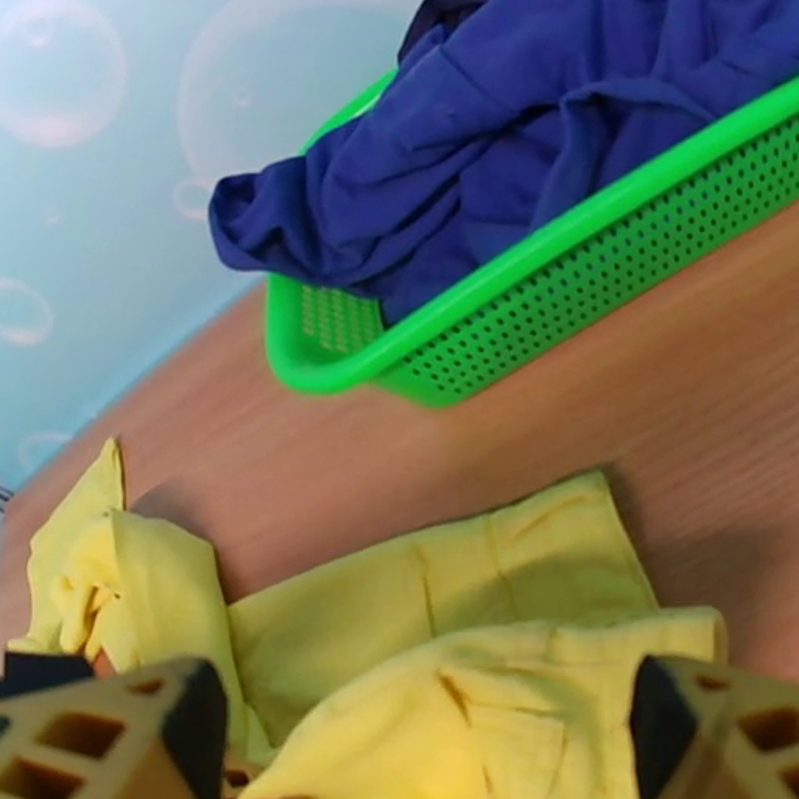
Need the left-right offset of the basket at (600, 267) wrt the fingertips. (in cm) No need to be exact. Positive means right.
8
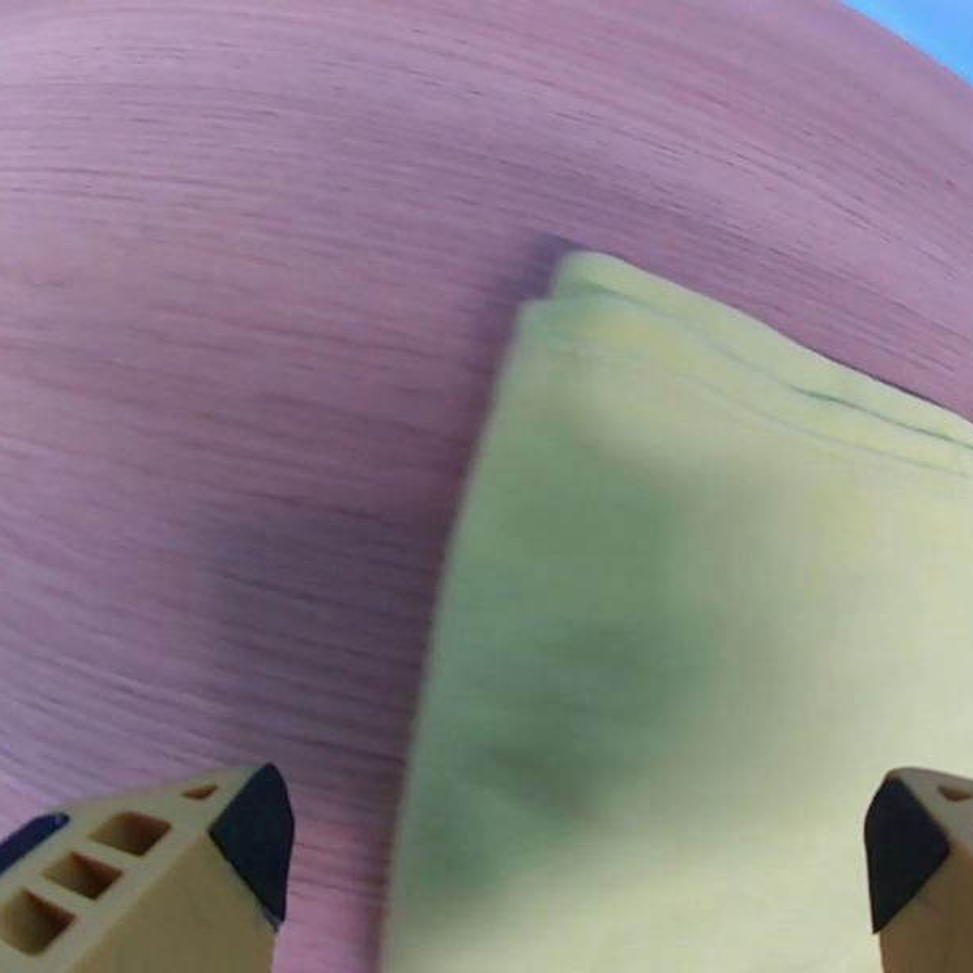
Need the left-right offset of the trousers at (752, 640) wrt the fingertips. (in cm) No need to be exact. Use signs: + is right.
4
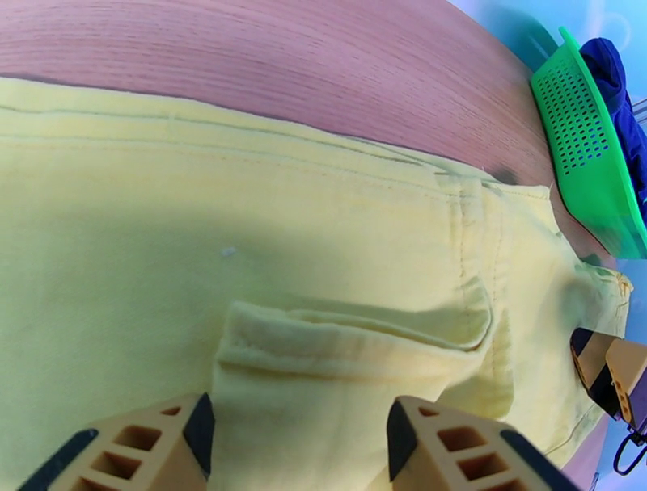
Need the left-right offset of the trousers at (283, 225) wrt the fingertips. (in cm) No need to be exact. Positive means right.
-1
